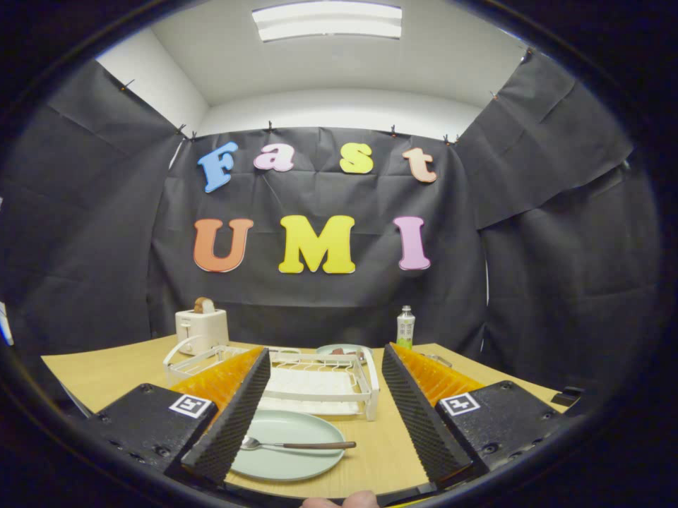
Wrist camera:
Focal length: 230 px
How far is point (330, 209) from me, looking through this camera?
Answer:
Roughly 106.2 cm.
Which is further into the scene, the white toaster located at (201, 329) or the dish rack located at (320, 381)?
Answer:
The white toaster.
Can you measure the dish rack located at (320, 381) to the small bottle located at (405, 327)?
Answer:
Roughly 35.0 cm.
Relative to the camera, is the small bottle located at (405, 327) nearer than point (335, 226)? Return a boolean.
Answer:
True
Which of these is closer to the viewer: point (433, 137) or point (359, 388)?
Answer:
Point (359, 388).
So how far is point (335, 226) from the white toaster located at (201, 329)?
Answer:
Roughly 75.0 cm.
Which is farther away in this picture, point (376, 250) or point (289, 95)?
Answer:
Point (289, 95).
